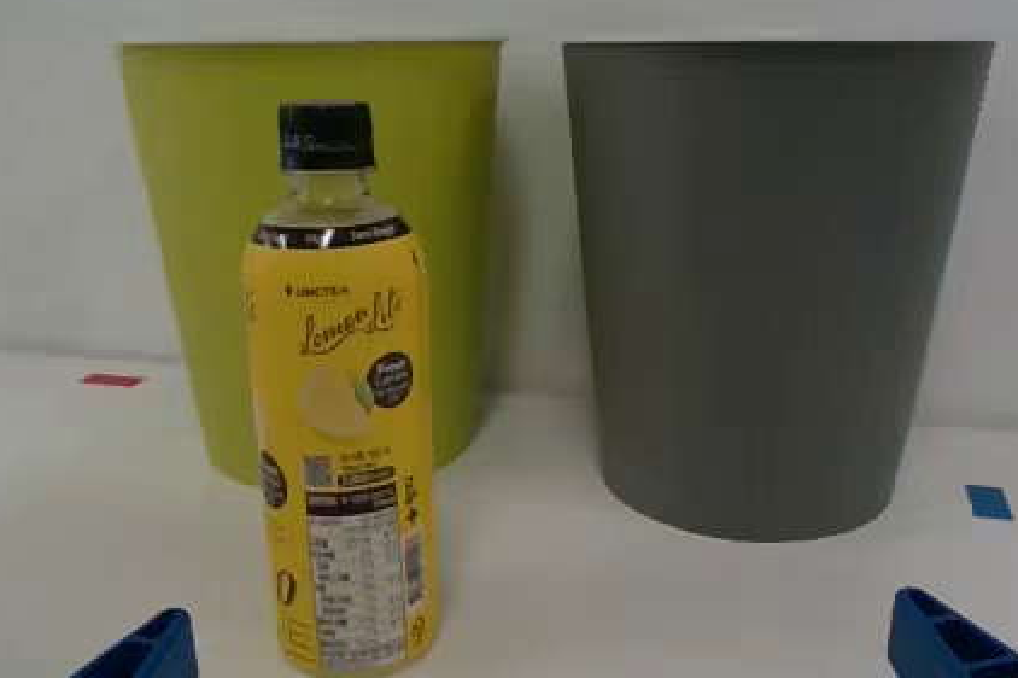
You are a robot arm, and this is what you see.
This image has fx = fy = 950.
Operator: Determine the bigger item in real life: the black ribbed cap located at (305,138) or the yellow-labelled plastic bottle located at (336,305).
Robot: yellow-labelled plastic bottle
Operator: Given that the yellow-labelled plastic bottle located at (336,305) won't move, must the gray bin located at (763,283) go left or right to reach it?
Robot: left
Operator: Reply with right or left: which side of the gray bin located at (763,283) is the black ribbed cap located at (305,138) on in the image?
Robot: left
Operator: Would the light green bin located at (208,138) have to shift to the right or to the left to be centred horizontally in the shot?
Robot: right
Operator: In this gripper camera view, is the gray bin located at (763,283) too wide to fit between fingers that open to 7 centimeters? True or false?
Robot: true
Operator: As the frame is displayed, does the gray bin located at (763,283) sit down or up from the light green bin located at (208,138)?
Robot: down
